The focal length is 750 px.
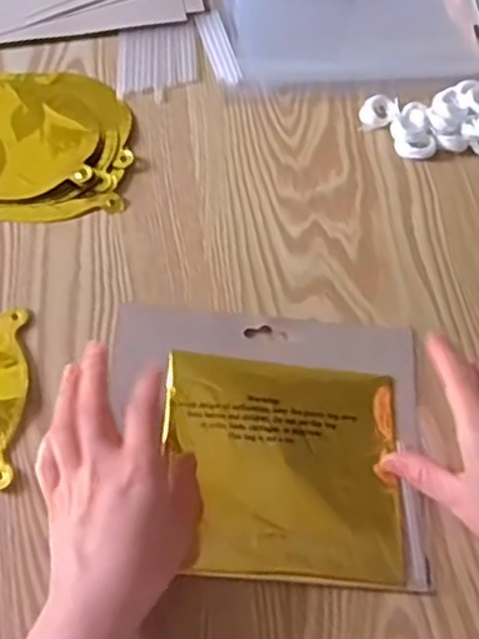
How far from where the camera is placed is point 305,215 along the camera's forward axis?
1.767ft

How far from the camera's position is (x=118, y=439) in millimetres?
404

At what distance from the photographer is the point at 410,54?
61.6 centimetres

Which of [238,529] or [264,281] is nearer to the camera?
[238,529]

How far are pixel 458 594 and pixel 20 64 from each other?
504 millimetres

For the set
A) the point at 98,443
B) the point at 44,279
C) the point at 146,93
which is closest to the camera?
the point at 98,443

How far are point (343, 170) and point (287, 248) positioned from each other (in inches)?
3.22

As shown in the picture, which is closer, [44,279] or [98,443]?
[98,443]

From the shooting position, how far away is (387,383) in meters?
0.478

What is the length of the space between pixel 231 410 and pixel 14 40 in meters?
0.374

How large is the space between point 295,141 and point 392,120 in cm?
7.4

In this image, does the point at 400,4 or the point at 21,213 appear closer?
the point at 21,213

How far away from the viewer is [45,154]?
55.3cm

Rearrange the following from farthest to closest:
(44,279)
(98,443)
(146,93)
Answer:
(146,93) → (44,279) → (98,443)

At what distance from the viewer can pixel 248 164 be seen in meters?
0.560

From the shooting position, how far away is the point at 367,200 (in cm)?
54.5

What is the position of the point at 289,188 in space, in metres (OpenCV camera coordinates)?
(0.037, -0.098, 0.550)

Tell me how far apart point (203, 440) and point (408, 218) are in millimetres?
222

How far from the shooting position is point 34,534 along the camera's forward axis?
1.430 feet

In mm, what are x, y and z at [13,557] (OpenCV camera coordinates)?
(-129, 135, 429)

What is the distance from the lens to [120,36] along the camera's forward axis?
2.019 feet

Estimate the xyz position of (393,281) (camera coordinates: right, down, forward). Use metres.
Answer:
(0.106, -0.027, 0.515)
